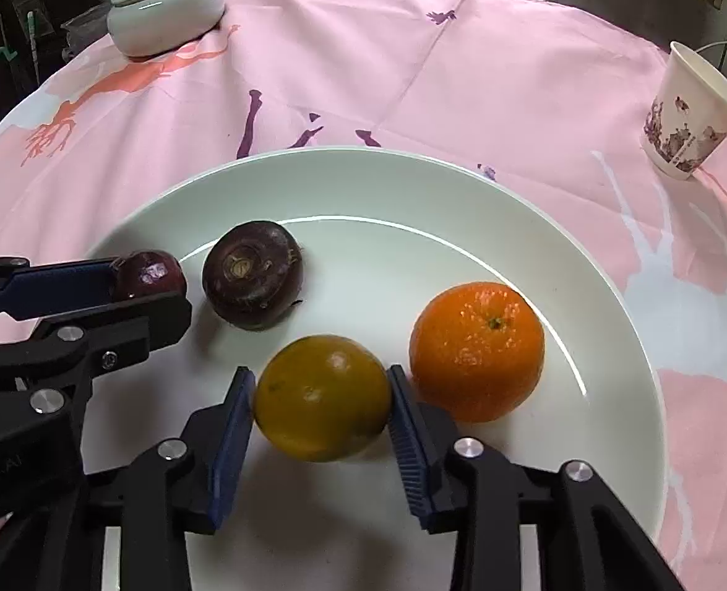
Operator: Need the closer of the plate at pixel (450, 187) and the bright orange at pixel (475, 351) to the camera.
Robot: That's the bright orange.
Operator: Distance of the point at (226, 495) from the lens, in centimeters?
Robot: Roughly 7.2 centimeters.
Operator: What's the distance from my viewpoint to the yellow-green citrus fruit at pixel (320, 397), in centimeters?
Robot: The yellow-green citrus fruit at pixel (320, 397) sits about 9.6 centimeters away.
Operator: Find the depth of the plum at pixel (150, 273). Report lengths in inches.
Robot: I'd estimate 4.4 inches.
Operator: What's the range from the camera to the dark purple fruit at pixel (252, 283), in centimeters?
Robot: 13.6 centimeters from the camera.
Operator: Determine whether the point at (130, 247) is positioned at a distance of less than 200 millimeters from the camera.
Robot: yes
